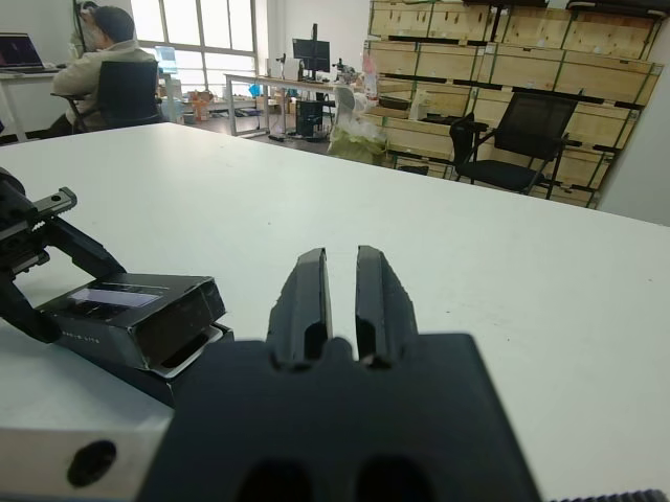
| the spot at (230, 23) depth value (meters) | 4.43 |
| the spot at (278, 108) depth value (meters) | 4.84 |
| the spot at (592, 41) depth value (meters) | 2.20 |
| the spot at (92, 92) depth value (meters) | 1.81 |
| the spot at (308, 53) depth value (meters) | 4.13 |
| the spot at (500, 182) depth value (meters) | 1.97 |
